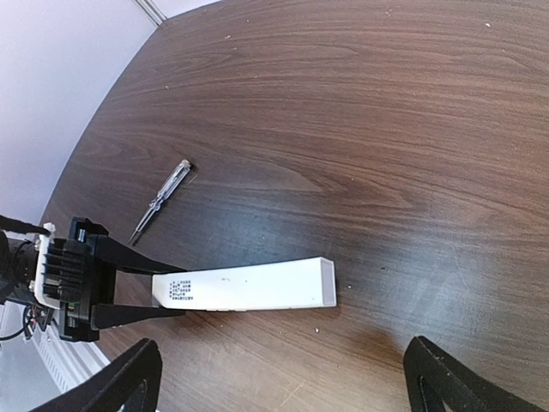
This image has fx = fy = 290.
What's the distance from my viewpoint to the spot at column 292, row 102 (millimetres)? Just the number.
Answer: 319
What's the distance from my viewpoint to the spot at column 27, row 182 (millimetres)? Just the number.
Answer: 496
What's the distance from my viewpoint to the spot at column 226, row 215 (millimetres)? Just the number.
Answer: 292
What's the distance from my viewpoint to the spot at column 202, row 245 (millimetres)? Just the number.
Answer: 291
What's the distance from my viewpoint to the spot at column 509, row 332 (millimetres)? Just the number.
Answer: 150
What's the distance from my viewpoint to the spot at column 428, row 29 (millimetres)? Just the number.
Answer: 285
